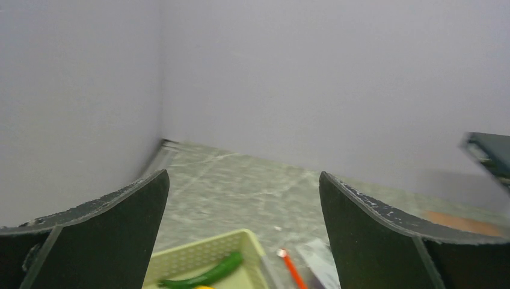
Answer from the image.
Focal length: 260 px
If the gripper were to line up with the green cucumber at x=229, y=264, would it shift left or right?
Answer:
I'd say left.
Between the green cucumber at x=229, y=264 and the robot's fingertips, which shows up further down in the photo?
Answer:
In the photo, the green cucumber at x=229, y=264 appears further down.
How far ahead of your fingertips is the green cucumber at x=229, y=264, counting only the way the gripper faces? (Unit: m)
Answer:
The green cucumber at x=229, y=264 is 0.056 m ahead.
